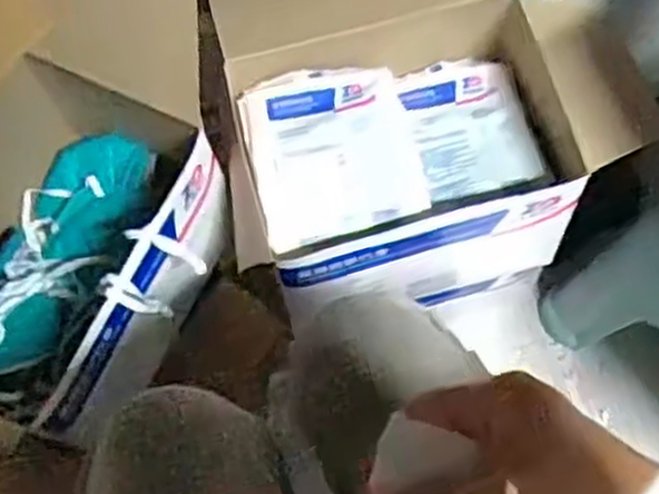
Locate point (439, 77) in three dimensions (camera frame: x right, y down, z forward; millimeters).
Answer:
(101, -156, 810)

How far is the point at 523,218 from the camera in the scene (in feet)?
2.333

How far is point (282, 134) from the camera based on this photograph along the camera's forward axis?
749 millimetres

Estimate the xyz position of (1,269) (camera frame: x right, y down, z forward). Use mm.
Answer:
(-294, 20, 797)

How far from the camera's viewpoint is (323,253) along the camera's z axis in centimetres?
71.0

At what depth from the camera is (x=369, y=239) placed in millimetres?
712

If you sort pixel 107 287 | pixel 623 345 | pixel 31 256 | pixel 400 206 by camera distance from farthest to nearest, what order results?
pixel 623 345
pixel 31 256
pixel 400 206
pixel 107 287

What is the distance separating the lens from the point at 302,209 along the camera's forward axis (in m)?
0.723

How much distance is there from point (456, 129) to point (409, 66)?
0.085m

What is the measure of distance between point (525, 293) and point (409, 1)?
0.365m

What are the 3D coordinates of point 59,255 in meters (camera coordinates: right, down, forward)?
(-0.244, 0.008, 0.803)

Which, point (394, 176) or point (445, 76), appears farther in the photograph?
point (445, 76)

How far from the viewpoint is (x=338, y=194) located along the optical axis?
0.725 metres

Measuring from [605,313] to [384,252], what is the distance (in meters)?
0.330

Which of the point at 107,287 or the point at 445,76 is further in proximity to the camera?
the point at 445,76

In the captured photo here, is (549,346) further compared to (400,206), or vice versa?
(549,346)

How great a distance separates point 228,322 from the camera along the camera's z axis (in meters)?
0.835

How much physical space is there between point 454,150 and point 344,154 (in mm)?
104

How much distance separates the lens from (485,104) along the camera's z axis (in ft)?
2.584

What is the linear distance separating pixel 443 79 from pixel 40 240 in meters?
0.403

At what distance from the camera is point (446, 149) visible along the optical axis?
2.532ft

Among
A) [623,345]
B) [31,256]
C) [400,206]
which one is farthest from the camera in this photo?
[623,345]
